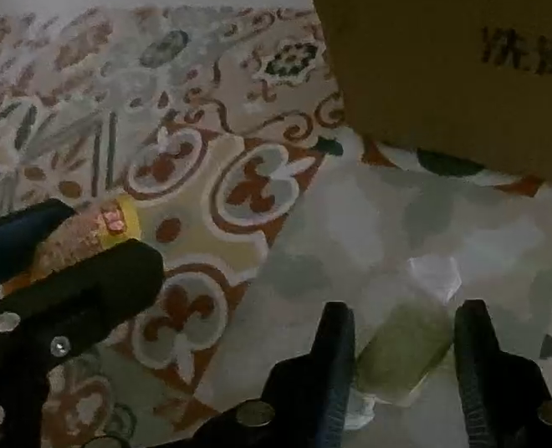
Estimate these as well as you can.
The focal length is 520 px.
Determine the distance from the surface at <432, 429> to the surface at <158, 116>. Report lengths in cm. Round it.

about 19 centimetres

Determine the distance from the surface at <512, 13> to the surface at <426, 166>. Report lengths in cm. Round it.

about 7 centimetres

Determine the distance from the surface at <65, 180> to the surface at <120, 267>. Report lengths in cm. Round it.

about 14 centimetres

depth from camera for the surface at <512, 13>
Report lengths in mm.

about 103 millimetres

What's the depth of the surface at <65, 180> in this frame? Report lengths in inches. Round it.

about 10 inches

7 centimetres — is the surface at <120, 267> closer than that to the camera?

no

